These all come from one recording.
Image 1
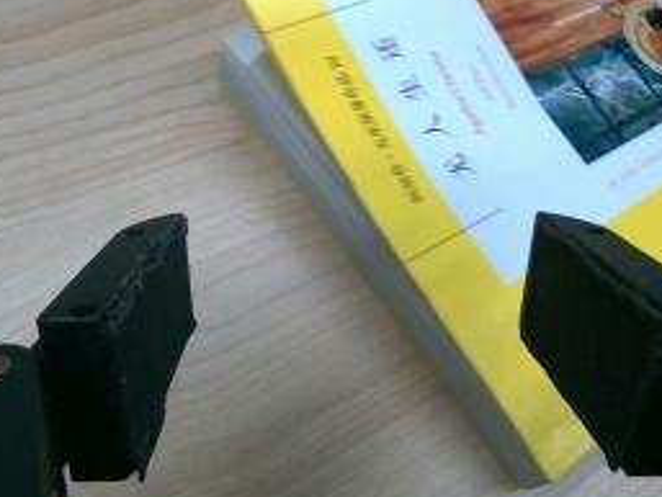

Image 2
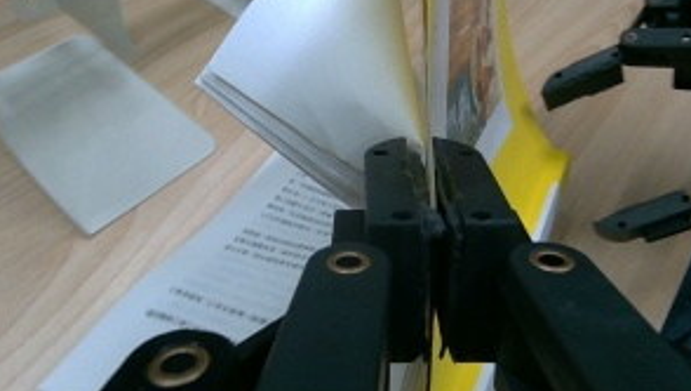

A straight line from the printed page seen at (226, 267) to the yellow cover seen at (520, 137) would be 0.158 m long.
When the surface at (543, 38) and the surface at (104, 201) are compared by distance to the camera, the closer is the surface at (104, 201).
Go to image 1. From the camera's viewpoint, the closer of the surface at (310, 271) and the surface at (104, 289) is the surface at (104, 289).
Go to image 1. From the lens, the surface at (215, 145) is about 0.169 m away.
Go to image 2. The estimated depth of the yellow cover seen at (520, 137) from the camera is 0.246 m.
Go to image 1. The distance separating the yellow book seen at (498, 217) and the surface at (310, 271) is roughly 0.051 m.
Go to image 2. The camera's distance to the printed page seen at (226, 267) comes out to 0.255 m.
